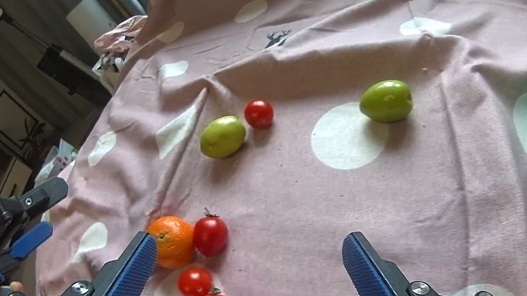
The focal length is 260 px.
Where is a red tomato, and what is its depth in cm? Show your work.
Pixel: (210, 235)
Opposite edges: (210, 214), (210, 256)
Apparent size = 256 - 214 = 42 px
Actual size: about 3.3 cm
Depth = focal length * actual size / apparent size = 260 * 3.3 / 42 = 20.4 cm
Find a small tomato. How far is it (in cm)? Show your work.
Pixel: (259, 114)
Opposite edges: (243, 115), (274, 115)
Apparent size = 274 - 243 = 31 px
Actual size: about 2.9 cm
Depth = focal length * actual size / apparent size = 260 * 2.9 / 31 = 24.3 cm
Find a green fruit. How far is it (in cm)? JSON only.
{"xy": [223, 136], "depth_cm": 23.7}
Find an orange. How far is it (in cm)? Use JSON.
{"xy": [172, 242], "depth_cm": 18.7}
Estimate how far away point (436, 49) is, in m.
0.18
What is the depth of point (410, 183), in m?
0.16
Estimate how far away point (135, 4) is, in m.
0.94
